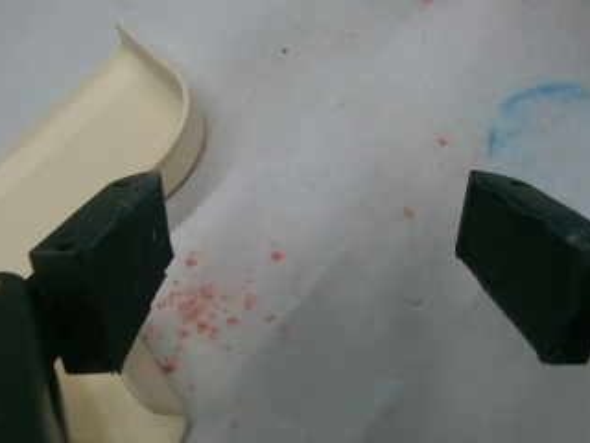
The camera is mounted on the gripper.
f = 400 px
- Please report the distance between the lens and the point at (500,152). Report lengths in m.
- 0.130 m
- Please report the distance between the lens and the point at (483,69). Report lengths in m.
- 0.146 m
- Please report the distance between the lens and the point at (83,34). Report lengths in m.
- 0.232 m
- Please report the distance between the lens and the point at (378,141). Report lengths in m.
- 0.145 m
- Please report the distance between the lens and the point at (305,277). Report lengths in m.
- 0.131 m
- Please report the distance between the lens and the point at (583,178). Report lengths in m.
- 0.120 m
